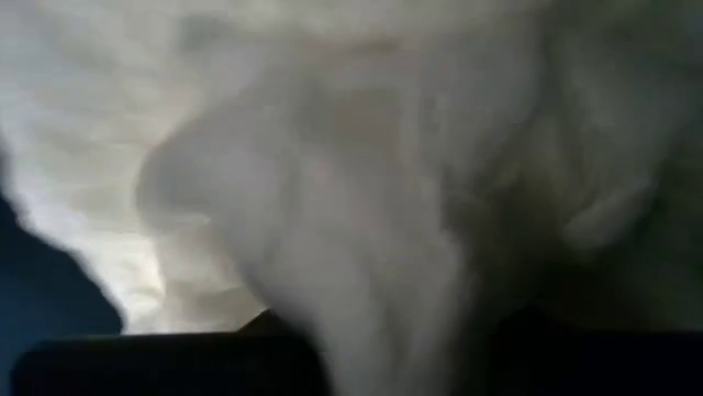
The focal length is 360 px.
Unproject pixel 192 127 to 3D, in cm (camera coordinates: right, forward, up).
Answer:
(-6.2, 13.3, 2.7)

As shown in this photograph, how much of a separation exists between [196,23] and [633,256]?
0.474 ft

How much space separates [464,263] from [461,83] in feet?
0.154

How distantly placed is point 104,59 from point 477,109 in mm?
132

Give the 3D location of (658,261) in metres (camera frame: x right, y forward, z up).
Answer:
(0.077, 0.090, -0.016)

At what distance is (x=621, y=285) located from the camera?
9.2 cm

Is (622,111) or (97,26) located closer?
(622,111)

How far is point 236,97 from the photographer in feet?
0.403

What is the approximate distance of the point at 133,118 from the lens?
0.140m

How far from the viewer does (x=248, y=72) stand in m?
0.118

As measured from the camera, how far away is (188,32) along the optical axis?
117 millimetres

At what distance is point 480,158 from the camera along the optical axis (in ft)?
0.311

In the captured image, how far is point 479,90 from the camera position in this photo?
0.093 meters

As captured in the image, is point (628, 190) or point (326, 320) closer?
point (326, 320)

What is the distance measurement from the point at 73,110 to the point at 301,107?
100 mm

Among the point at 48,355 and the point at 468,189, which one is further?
the point at 468,189

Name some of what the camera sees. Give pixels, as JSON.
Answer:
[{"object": "cloth", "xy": [395, 329]}]

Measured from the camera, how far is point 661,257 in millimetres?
90
